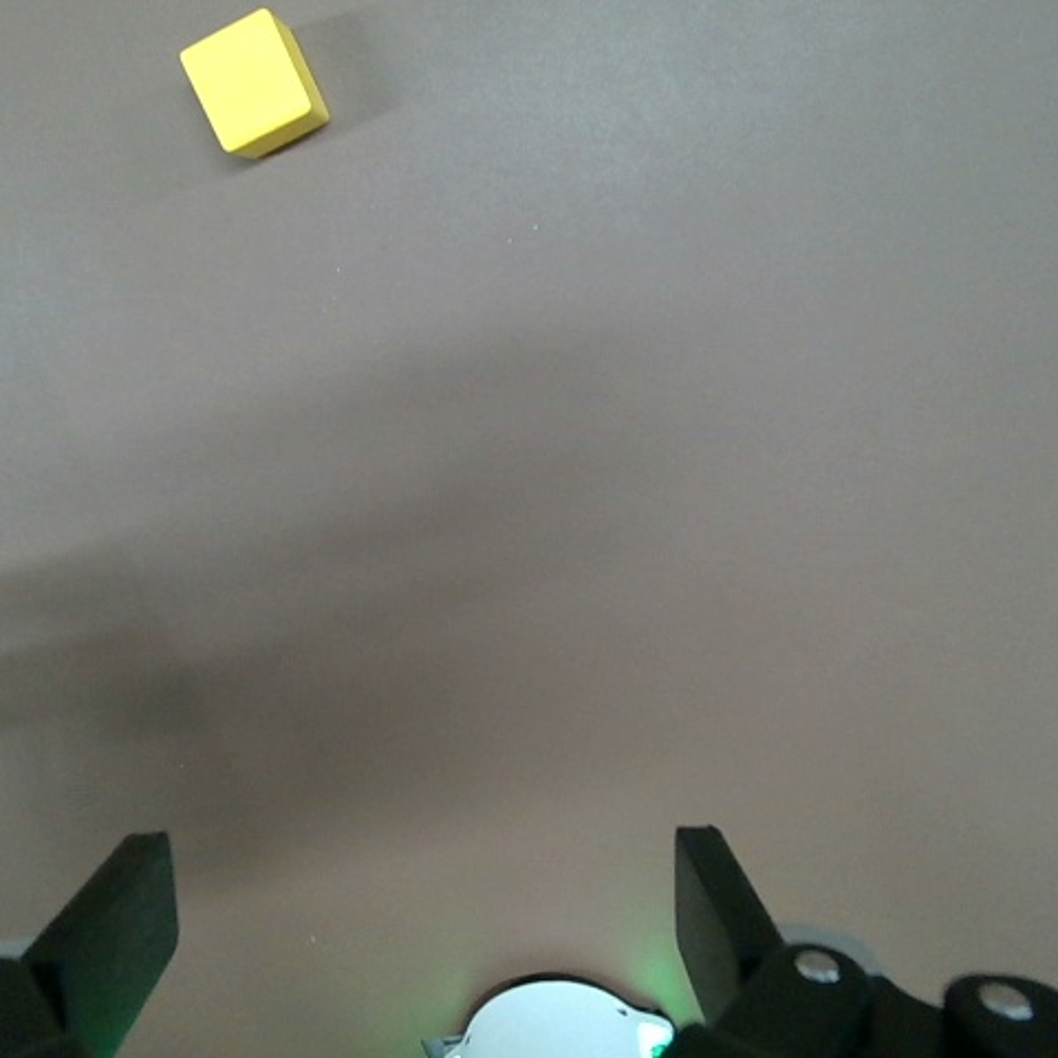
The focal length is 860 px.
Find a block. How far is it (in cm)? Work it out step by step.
Position in the image: (254, 82)
Endpoints: (205, 111), (305, 61)
Apparent size = sqrt((305 - 205)^2 + (111 - 61)^2) = 112 px
Real size: about 5.6 cm
Depth = focal length * real size / apparent size = 860 * 5.6 / 112 = 43.0 cm
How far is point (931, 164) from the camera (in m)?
0.452
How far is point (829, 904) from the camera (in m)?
0.621
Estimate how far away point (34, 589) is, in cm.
56.2
